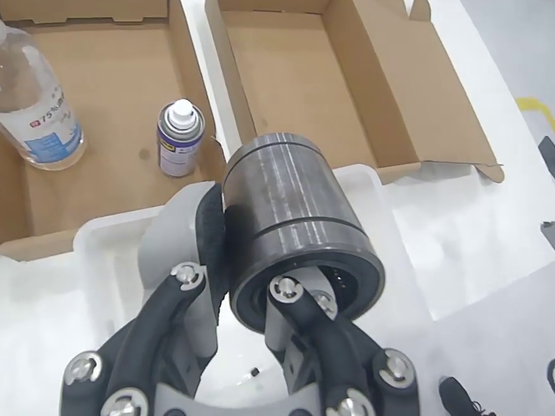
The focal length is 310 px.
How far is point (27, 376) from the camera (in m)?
0.28
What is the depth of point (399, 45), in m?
0.48
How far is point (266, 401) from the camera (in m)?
0.32
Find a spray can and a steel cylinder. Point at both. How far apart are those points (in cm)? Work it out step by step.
Spray can: at (181, 139), depth ~ 28.0 cm
Steel cylinder: at (295, 217), depth ~ 10.4 cm
Gap across the image ~ 9.7 cm
Depth gap = 28.0 - 10.4 = 17.6 cm
Total distance = sqrt(gap across the image**2 + depth gap**2) = sqrt(9.7**2 + 17.6**2) = 20.1 cm
